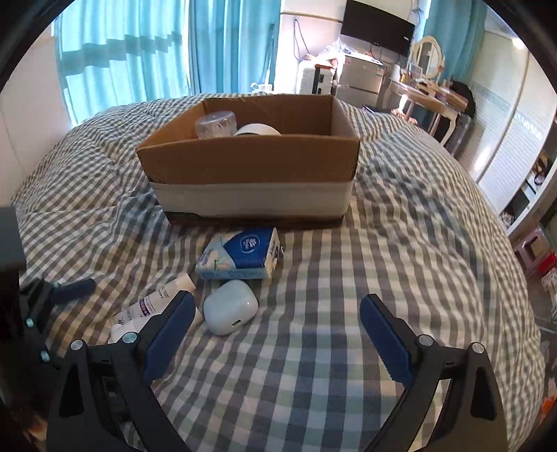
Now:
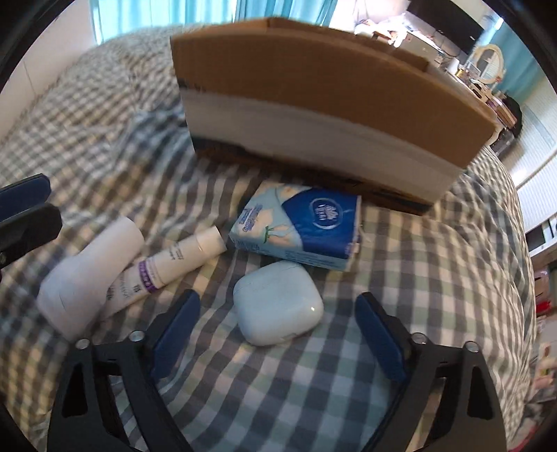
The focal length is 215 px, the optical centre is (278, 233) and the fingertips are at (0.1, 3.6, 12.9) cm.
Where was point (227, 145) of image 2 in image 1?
[188, 214]
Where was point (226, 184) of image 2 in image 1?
[191, 241]
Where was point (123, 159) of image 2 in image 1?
[119, 233]
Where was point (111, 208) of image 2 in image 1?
[117, 268]
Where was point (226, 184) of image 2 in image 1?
[191, 240]
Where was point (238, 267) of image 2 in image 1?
[206, 292]
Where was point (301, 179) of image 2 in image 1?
[242, 227]
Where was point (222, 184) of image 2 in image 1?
[189, 241]
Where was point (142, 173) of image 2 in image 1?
[135, 242]
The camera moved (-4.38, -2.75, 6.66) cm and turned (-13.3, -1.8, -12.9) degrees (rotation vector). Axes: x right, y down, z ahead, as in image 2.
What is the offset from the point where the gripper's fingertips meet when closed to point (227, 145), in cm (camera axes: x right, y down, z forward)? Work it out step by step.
Match in image 1: (188, 214)
Lens distortion: too large to triangulate
Estimated depth ≈ 15.3 cm
Right of the camera ≈ -4.0 cm
Down from the camera ≈ -6.8 cm
From the fingertips = (right, down, depth) − fingertips = (-4.0, -6.8, 15.3) − (0.1, 3.6, 12.9) = (-4.1, -10.4, 2.4) cm
Would closing now pinch that exact spot? no
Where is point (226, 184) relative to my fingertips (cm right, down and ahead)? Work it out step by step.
Match in image 1: (191, 241)
Lens distortion: too large to triangulate
Estimated depth ≈ 15.9 cm
Right of the camera ≈ -4.0 cm
Down from the camera ≈ -3.7 cm
From the fingertips = (right, down, depth) − fingertips = (-4.0, -3.7, 15.9) − (0.1, 3.6, 12.9) = (-4.1, -7.3, 3.0) cm
Would closing now pinch that exact spot? no
